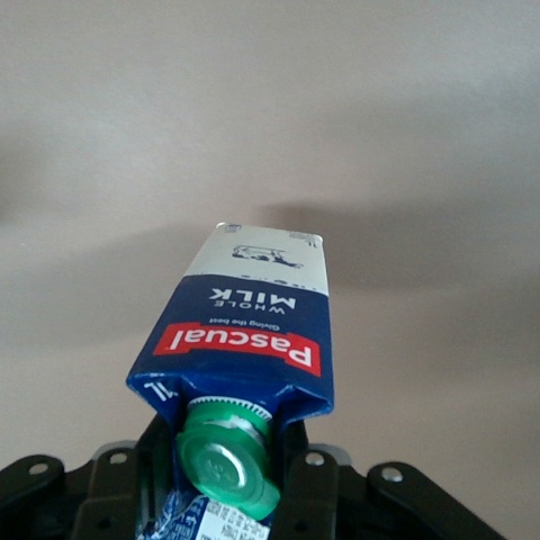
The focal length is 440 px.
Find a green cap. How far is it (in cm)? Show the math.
Pixel: (228, 461)
Endpoints: (219, 397), (232, 507)
Size in the image = sqrt((232 - 219)^2 + (507 - 397)^2) = 111 px
Physical size ≈ 3.4 cm
Distance = focal length * physical size / size in the image = 440 * 3.4 / 111 = 13.5 cm
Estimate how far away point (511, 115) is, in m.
0.37
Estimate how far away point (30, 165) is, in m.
0.39
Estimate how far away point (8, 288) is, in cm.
42.8
